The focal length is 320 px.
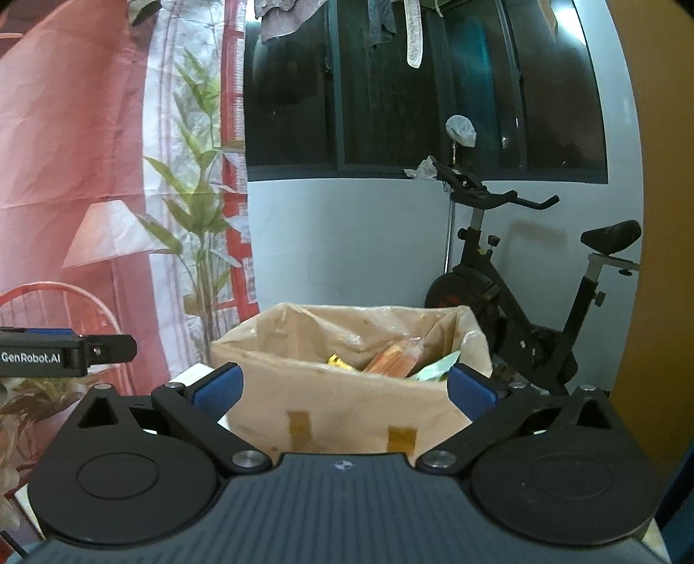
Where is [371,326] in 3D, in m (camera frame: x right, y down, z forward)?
(0.042, 0.058, 0.472)

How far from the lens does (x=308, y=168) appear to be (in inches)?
56.57

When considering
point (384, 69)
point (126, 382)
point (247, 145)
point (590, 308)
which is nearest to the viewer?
point (126, 382)

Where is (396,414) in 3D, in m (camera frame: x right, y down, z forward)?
(0.050, 0.120, 0.283)

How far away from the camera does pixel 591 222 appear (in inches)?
39.54

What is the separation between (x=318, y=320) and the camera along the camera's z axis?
49.9 centimetres

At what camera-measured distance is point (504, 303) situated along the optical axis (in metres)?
1.207

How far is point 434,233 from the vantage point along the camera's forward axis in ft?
5.569

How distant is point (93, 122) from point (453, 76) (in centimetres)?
197.4

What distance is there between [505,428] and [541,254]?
1486 mm

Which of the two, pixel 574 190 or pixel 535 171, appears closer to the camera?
pixel 574 190

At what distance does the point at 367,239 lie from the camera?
1511mm

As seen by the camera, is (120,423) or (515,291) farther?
(515,291)

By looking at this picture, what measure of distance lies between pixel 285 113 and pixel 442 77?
3.452 feet

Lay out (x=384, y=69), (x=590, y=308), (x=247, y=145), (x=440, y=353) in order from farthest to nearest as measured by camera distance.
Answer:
(x=384, y=69) > (x=247, y=145) > (x=590, y=308) > (x=440, y=353)

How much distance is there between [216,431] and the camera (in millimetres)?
65

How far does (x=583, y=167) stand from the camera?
105.1 cm

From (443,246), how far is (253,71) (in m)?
1.353

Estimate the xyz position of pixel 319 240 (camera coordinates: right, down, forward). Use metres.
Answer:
(-0.102, -0.199, 1.395)

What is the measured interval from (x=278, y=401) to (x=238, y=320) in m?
0.661

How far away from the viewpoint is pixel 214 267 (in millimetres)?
846

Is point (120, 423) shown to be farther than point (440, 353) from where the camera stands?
No

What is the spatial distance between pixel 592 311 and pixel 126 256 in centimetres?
156.8
